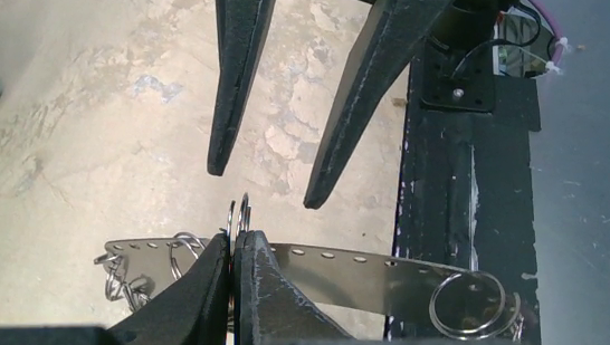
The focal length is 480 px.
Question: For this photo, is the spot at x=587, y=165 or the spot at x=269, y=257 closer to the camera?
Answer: Pretty sure it's the spot at x=269, y=257.

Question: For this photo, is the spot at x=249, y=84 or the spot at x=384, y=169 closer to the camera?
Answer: Pretty sure it's the spot at x=249, y=84.

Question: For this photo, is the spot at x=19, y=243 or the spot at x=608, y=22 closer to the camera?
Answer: Pretty sure it's the spot at x=19, y=243.

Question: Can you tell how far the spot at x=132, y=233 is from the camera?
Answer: The spot at x=132, y=233 sits about 43 cm away.

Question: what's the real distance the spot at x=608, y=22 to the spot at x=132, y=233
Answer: I'd say 54 cm.

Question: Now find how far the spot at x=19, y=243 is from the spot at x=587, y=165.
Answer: roughly 52 cm

